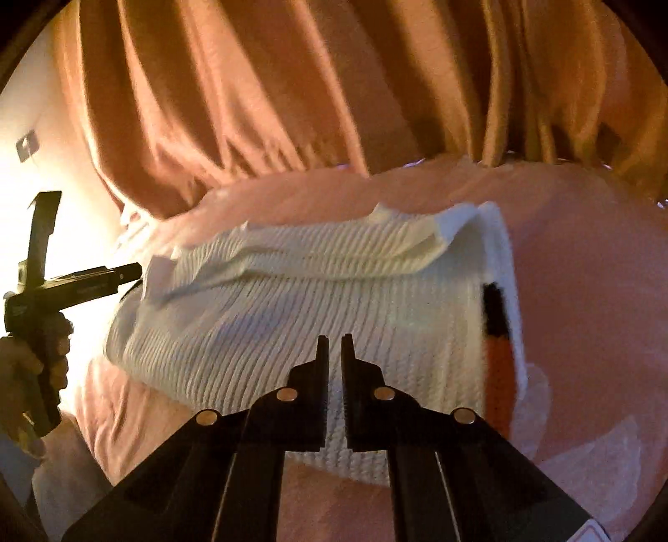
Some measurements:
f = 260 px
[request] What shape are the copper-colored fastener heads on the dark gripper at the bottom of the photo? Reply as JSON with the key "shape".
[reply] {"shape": "round"}
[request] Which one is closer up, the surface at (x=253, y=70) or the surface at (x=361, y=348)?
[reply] When the surface at (x=253, y=70) and the surface at (x=361, y=348) are compared by distance to the camera, the closer is the surface at (x=361, y=348).
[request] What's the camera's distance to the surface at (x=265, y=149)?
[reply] The distance between the lens and the surface at (x=265, y=149) is 47.2 centimeters.
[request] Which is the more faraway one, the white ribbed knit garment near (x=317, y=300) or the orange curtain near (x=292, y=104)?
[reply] Given the white ribbed knit garment near (x=317, y=300) and the orange curtain near (x=292, y=104), the farther one from the lens is the orange curtain.
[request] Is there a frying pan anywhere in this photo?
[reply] No, there isn't one.
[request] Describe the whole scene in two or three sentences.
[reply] A white ribbed knit item with black and rust-colored sections near its right side lies on a pinkish cloth surface, with orange-brown drapery hanging behind it. Two dark gripper fingers reach in from the bottom of the photo. At the left, a hand holds another dark gripper-like device against a brightly lit area.
